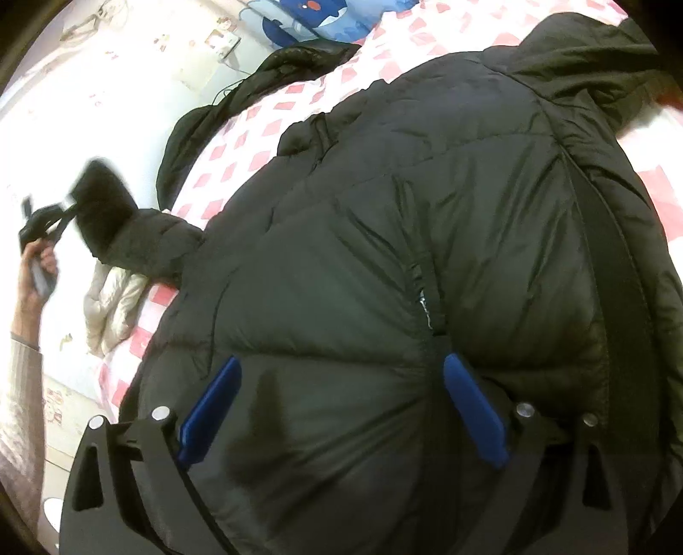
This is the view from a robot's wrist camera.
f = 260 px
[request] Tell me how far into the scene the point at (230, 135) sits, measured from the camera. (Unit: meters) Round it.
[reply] 0.64 m
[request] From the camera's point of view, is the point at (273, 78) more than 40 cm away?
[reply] yes
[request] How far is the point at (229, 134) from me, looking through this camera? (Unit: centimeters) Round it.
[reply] 64 cm
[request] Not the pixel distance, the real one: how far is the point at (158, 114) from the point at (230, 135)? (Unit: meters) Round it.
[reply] 0.57 m
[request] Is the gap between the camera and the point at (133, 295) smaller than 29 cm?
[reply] no
